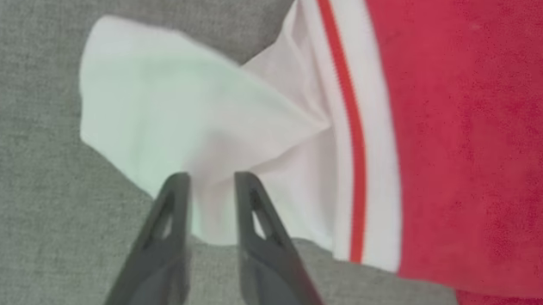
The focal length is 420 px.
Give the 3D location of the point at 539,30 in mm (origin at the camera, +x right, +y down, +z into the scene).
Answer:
(73, -34, 121)

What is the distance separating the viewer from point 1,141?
0.442 ft

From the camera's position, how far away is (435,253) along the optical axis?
0.130m

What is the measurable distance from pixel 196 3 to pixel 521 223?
0.380 feet

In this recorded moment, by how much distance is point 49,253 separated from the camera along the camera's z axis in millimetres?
150

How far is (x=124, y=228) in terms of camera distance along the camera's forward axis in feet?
0.497

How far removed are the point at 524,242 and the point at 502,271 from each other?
10mm

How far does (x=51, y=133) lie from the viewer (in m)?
0.137

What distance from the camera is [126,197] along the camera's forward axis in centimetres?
14.8

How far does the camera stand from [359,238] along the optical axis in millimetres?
130

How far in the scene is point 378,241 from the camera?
130mm

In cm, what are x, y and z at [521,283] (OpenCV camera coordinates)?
(7.0, 3.7, 13.1)

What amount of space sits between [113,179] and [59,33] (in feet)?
0.173

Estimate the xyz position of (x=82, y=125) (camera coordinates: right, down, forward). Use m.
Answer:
(-0.061, -0.009, 0.130)

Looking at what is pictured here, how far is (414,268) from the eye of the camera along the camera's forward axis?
132 mm
